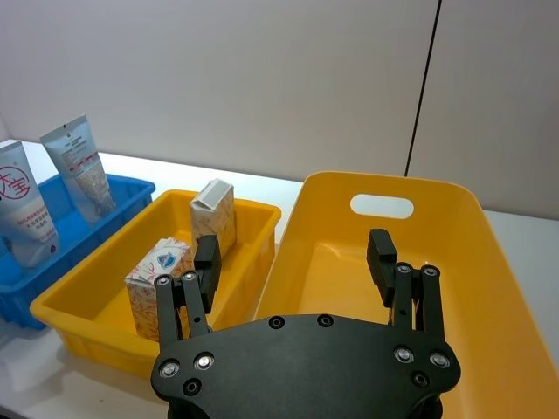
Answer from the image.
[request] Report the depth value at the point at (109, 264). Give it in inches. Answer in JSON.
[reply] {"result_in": 16.0}
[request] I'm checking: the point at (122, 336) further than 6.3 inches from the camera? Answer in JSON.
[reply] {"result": true}
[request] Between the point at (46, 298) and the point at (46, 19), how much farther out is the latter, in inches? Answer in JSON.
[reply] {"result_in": 13.4}
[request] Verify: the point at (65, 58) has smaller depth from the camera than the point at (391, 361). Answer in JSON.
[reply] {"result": false}
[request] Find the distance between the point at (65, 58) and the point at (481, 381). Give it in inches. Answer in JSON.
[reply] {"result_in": 34.7}
